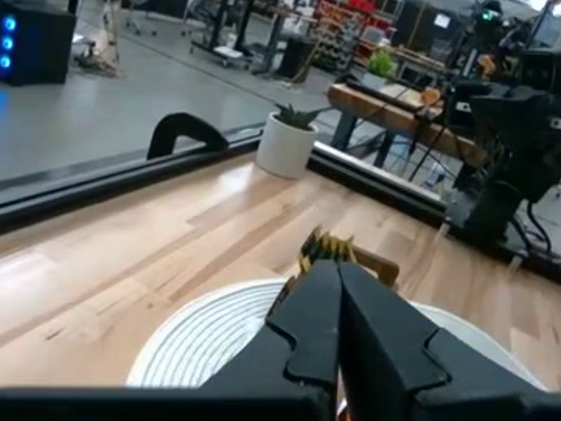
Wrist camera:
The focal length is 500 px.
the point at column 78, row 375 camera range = 29.0 cm
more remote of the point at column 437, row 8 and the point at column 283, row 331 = The point at column 437, row 8
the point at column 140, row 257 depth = 40.8 cm
